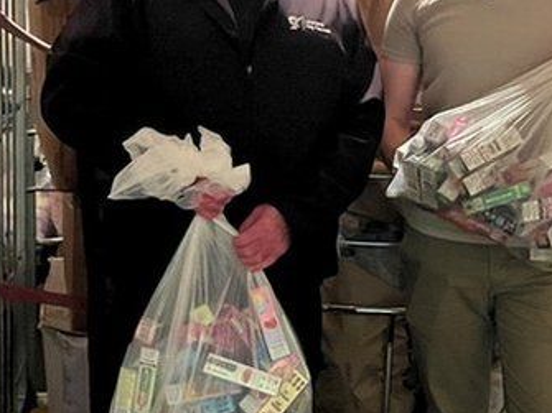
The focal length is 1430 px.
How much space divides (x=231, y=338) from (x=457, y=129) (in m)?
0.56

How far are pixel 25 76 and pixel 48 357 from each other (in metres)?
0.59

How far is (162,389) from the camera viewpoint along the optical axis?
7.32 feet

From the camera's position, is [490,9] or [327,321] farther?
[327,321]

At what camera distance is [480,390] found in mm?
2694

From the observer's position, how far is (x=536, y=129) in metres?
2.48

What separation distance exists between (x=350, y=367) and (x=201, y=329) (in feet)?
2.89

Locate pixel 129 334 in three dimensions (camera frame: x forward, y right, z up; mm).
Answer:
(2413, -242, -214)

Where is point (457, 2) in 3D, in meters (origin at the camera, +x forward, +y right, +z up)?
(2.56, 0.33, 0.37)

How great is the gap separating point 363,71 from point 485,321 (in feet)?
1.75

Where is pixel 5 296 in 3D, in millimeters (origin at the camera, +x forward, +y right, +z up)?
(2842, -522, -177)

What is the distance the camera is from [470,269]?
2.58 meters

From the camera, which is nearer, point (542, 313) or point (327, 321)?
point (542, 313)

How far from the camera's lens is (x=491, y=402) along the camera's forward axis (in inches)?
118

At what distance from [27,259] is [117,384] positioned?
1023mm

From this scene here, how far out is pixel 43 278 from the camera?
3608 millimetres

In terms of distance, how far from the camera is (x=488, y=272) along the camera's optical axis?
2.57 metres

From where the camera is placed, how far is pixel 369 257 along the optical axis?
2.99m

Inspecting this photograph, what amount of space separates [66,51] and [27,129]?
2.60 feet

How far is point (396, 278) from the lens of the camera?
3.01 metres
